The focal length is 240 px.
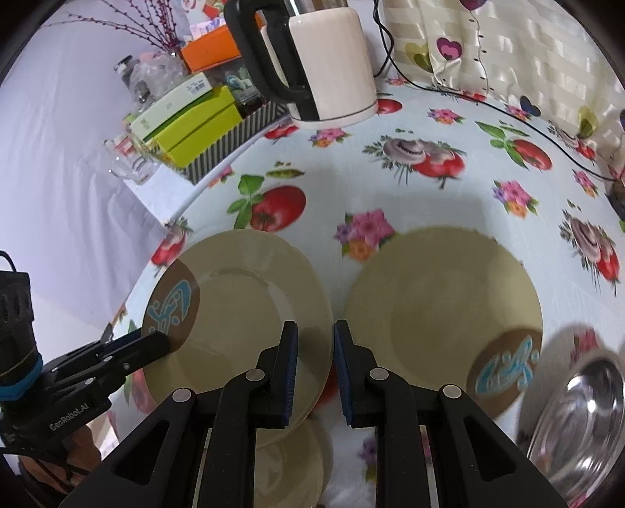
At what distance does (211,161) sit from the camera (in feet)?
1.112

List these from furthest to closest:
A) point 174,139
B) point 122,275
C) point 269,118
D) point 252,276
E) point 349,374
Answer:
point 122,275 > point 269,118 > point 174,139 > point 252,276 > point 349,374

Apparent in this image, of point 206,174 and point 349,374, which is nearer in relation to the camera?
point 349,374

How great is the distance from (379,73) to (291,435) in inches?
22.65

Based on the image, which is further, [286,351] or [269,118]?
[269,118]

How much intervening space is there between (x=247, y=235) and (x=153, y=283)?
198mm

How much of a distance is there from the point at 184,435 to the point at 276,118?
1.515ft

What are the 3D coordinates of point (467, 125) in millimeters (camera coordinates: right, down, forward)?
(220, -198, 243)

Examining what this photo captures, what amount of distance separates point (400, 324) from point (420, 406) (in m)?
0.093

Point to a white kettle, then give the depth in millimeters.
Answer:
(332, 66), 224 millimeters

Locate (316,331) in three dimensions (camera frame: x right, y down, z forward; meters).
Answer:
(0.002, 0.035, 0.125)

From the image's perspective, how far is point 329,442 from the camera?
13.4cm

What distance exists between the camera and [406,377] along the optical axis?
0.440 feet

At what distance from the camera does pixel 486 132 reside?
227 mm

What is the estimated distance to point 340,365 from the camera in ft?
0.291

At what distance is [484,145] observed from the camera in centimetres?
21.7

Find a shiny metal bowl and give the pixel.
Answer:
(582,410)

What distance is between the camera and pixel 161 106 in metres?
0.261

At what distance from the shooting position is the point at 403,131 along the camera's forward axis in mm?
264
